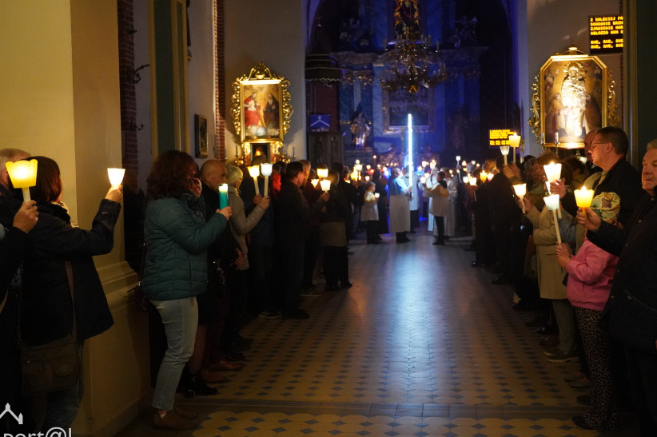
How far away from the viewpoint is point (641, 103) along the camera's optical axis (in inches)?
271

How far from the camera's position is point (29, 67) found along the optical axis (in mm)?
4669

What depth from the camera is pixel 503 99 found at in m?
29.3

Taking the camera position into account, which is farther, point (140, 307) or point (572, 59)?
point (572, 59)

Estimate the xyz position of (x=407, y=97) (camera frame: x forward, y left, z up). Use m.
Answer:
(29.88, -3.05, 4.68)

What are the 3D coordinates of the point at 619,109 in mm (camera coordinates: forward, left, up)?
(15079, -5706, 2135)

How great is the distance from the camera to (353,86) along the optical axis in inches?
1208

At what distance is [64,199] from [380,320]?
4894 millimetres

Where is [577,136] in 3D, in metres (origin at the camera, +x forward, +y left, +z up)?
(14.86, -4.81, 1.59)

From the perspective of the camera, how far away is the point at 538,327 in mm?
8224

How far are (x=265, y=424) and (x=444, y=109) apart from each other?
26.1 m

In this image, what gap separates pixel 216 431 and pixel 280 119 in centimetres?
1219

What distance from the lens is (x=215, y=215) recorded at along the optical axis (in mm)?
4825

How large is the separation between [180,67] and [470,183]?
8.99 m

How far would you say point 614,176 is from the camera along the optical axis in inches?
187

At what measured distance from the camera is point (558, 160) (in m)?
5.95

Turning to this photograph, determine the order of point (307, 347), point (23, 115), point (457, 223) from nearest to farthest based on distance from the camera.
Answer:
1. point (23, 115)
2. point (307, 347)
3. point (457, 223)

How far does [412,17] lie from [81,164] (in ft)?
85.7

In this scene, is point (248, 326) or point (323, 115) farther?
point (323, 115)

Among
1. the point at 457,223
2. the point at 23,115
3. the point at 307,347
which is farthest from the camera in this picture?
the point at 457,223

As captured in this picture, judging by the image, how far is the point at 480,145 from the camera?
2962 cm

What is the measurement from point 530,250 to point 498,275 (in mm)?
4257

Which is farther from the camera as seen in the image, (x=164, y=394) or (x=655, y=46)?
(x=655, y=46)
